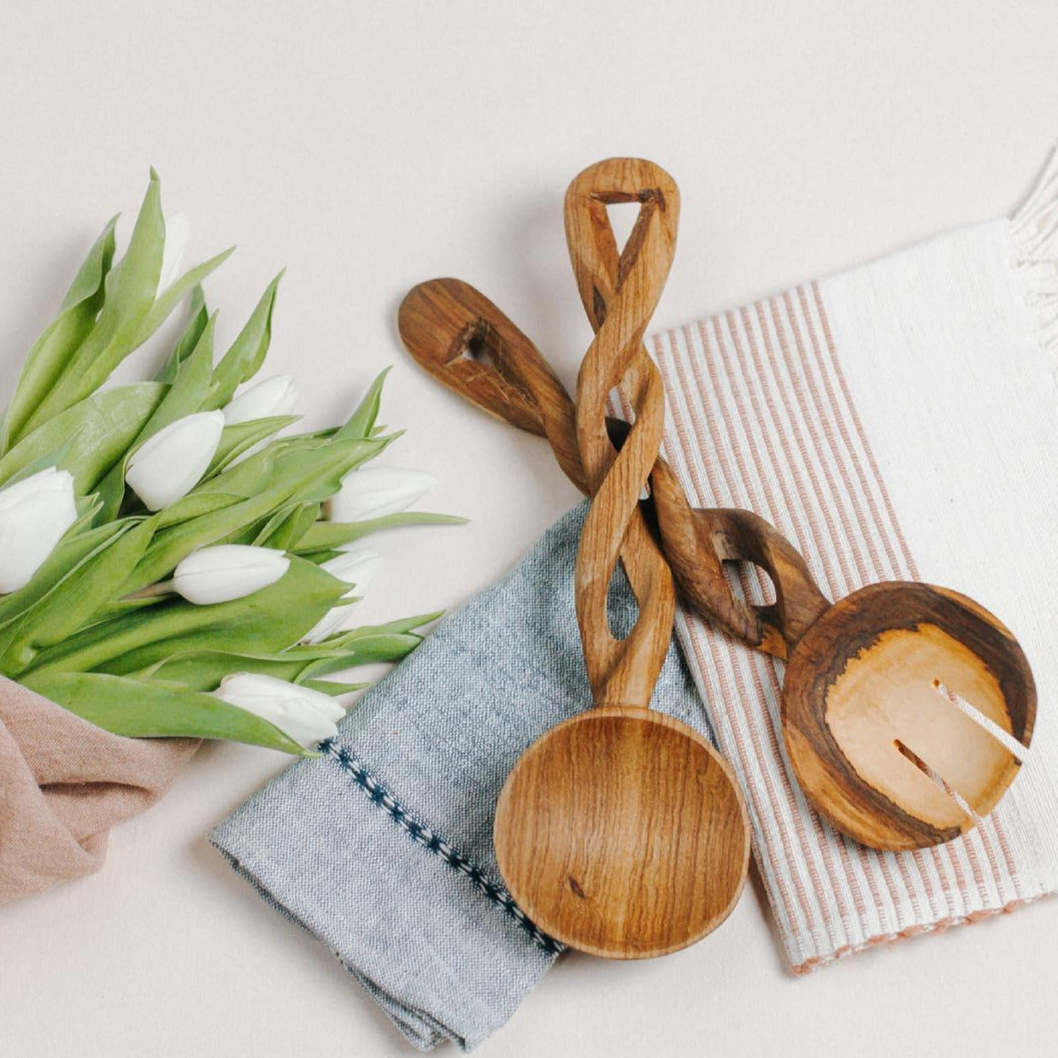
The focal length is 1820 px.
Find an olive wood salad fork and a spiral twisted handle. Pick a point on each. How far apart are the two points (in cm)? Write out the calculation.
Olive wood salad fork: pixel (849, 659), depth: about 69.2 cm
Spiral twisted handle: pixel (641, 383), depth: about 71.8 cm
Difference across the image: about 13.2 cm
Depth difference = 71.8 - 69.2 = 2.6 cm
Distance = sqrt(difference across the image^2 + depth difference^2) = sqrt(13.2^2 + 2.6^2) = 13.5 cm
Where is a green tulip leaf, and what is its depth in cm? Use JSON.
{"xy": [203, 626], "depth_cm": 67.9}
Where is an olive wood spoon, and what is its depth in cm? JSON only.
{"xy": [620, 763], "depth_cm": 67.7}
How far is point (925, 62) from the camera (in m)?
0.800
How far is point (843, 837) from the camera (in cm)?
69.6
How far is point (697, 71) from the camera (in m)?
0.800
